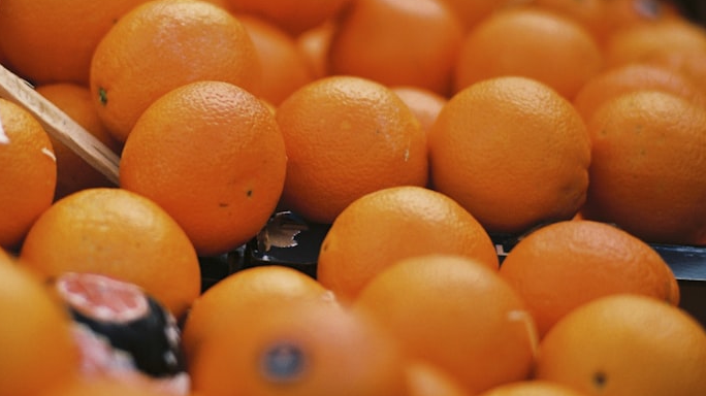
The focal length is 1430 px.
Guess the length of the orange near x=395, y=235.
6.8 cm
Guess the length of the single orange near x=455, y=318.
6.9 cm
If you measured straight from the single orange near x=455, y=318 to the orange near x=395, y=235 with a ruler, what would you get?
6.8 cm
